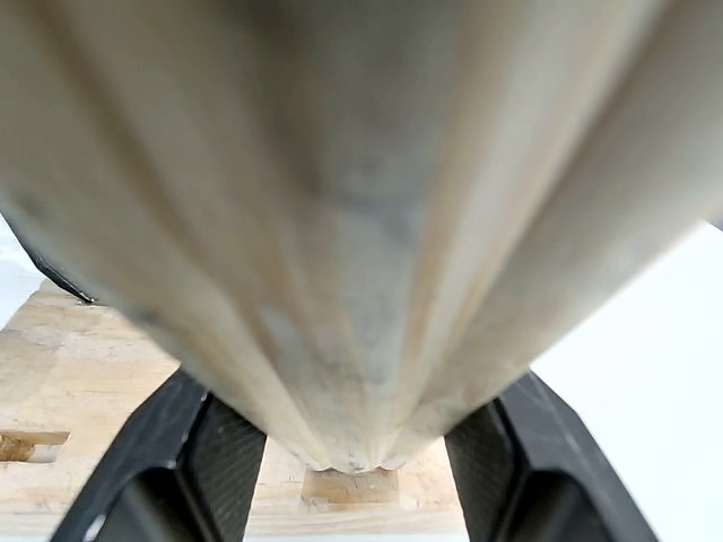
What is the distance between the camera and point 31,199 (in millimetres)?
125

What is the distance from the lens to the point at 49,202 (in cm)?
12.7
